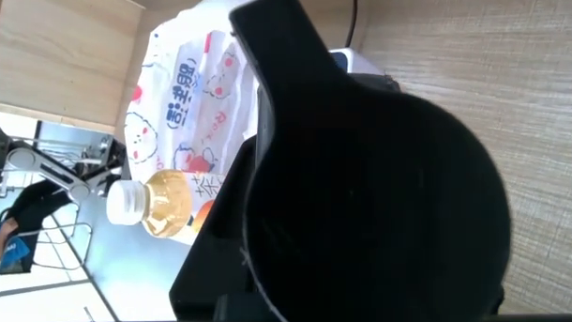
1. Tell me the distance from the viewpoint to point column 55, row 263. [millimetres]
approximately 2587 mm
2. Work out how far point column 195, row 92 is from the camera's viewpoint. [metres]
approximately 0.459 m
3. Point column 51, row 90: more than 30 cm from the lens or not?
yes
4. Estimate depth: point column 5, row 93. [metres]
approximately 0.609 m
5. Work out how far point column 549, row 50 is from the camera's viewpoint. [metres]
approximately 0.225 m
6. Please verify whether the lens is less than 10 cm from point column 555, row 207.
no
